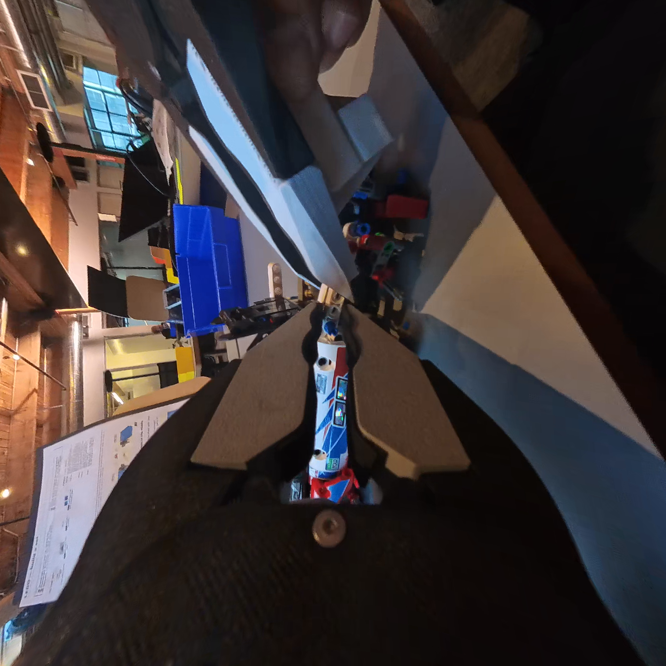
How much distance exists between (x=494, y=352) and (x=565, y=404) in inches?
1.17

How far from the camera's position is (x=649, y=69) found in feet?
0.41

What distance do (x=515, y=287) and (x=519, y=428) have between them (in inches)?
2.22

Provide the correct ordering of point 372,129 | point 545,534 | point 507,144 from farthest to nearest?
point 507,144 > point 372,129 > point 545,534

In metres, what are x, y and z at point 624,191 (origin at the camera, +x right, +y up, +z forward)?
(0.140, 0.068, 0.135)

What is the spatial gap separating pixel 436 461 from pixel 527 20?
1061 mm

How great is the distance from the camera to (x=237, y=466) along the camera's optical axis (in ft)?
0.21

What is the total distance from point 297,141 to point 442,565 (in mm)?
111

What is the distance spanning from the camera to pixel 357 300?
153 millimetres

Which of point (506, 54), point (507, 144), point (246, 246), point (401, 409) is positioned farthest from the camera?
point (506, 54)

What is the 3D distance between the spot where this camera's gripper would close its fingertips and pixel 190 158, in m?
0.51

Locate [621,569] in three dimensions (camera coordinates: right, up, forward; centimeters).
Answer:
(9.2, -7.5, 8.9)

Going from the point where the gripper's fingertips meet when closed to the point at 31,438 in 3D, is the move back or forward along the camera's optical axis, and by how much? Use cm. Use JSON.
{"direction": "forward", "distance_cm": 478.2}

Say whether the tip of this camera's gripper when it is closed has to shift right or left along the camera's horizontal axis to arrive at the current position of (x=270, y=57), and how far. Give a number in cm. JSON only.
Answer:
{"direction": "left", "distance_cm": 1.9}

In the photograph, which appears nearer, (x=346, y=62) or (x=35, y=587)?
(x=346, y=62)

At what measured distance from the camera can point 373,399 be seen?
0.08 metres

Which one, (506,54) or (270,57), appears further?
(506,54)

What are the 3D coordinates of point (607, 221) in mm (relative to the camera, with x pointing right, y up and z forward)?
(137, 56, 139)

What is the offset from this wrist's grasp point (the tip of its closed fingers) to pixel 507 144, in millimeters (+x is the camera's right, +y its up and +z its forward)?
(108, 102, 21)

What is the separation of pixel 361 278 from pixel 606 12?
0.576 ft

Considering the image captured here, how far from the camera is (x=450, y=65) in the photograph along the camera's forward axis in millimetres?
837

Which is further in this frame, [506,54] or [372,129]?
[506,54]

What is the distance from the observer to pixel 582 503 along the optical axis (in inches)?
3.79

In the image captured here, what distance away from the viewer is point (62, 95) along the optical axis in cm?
479.8

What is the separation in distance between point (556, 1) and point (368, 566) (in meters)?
0.78

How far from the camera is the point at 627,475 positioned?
8.6cm

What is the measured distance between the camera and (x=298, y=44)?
0.275 feet
